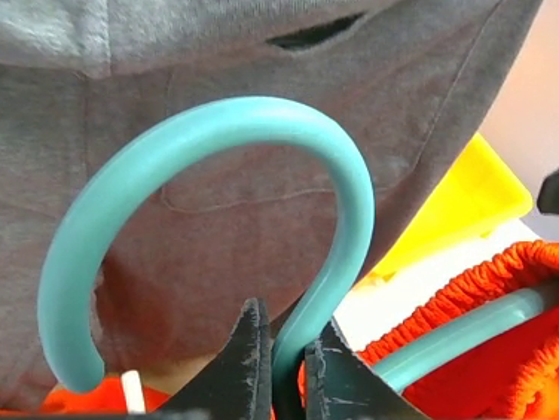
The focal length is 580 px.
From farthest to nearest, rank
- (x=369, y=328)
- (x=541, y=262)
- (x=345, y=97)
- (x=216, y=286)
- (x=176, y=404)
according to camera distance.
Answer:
1. (x=369, y=328)
2. (x=216, y=286)
3. (x=345, y=97)
4. (x=541, y=262)
5. (x=176, y=404)

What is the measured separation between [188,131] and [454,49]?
204 millimetres

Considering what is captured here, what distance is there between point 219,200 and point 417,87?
111 mm

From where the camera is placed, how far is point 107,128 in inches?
9.23

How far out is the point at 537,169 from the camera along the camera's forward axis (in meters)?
0.694

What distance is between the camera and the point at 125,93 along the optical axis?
22.9cm

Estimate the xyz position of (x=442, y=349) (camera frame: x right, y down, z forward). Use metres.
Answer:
(0.040, 0.035, 0.146)

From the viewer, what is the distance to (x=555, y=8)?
1.987ft

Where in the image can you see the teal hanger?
(207, 145)

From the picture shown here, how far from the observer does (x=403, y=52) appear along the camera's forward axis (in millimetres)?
246

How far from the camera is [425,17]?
23.1 centimetres

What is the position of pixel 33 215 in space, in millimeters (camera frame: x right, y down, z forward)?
(-103, 2, 242)

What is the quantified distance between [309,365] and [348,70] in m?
0.177

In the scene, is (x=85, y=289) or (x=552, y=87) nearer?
(x=85, y=289)

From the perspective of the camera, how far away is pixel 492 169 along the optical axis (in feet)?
2.113

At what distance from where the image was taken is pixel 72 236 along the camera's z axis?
0.080 metres

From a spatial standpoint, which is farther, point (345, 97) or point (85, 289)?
point (345, 97)

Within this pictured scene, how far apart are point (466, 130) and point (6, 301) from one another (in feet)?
0.784
